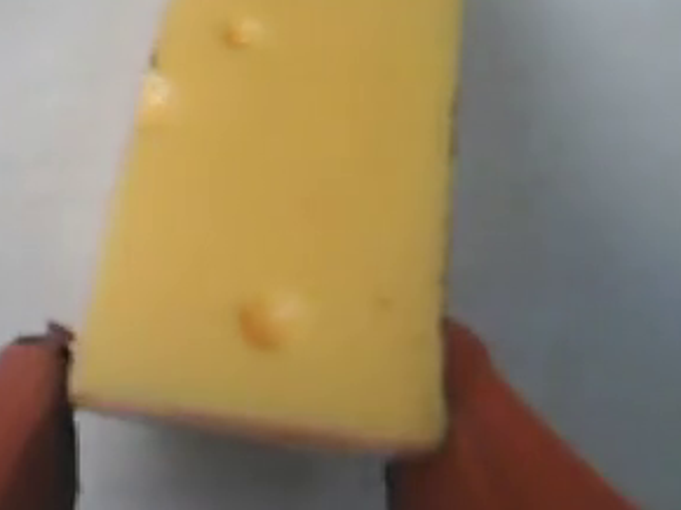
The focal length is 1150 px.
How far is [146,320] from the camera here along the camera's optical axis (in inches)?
4.01

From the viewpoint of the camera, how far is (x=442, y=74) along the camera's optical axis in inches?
4.71

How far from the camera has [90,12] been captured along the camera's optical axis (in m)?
0.138

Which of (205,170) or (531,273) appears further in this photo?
(531,273)

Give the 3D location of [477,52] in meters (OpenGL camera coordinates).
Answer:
(0.018, 0.027, -0.153)

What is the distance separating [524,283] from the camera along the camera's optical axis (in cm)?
16.0

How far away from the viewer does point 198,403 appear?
0.099 meters

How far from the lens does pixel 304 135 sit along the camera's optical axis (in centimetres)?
11.3

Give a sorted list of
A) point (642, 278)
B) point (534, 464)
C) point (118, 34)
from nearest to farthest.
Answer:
point (534, 464)
point (118, 34)
point (642, 278)

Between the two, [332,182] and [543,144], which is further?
[543,144]

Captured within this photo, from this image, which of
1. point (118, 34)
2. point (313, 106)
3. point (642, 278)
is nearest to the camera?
point (313, 106)

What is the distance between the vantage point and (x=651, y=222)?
0.165m

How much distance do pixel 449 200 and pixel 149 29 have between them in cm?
4.9

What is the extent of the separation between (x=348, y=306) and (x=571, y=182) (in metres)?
0.065

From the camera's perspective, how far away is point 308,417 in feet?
0.329

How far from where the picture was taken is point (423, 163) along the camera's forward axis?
11.4 centimetres

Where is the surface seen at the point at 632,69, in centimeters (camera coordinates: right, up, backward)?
(4.0, 2.5, -16.0)

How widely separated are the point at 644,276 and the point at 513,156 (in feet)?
0.084

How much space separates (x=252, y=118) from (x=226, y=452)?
53 millimetres

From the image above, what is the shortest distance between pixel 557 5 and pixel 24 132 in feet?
0.238

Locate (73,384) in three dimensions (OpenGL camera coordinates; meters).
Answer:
(-0.023, -0.011, -0.099)

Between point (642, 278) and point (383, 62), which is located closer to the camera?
point (383, 62)
